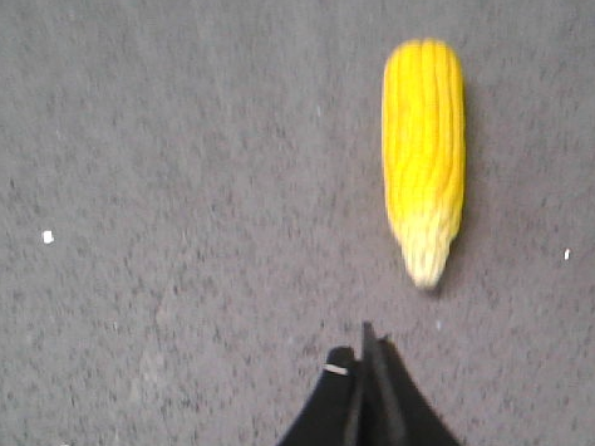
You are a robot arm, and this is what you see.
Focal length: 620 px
**Question:** Relative to the gripper, how far over to the left or right is the corn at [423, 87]? Report lengths in millimeters.
**Answer:** right: 37mm

**Question:** what's the forward distance to the corn from the fingertips along the approach axis
Report lengths in millimeters.
**Answer:** approximately 279mm

**Question:** From the wrist camera's point of view, how high or low is the corn relative to the gripper's aim? Report lengths in millimeters.
**Answer:** up: 17mm

